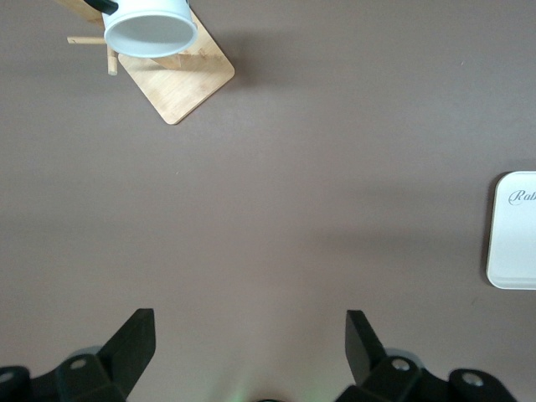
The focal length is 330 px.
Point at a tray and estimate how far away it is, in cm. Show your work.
Location: (515, 230)
Edge pixels: (510, 172), (510, 289)
Size in pixels = 289 - 172 = 117 px
Physical size ≈ 22.0 cm
Distance = focal length × physical size / size in pixels = 330 × 22.0 / 117 = 62.1 cm
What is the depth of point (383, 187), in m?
0.60
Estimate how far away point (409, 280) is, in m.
0.63
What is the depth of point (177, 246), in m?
0.66
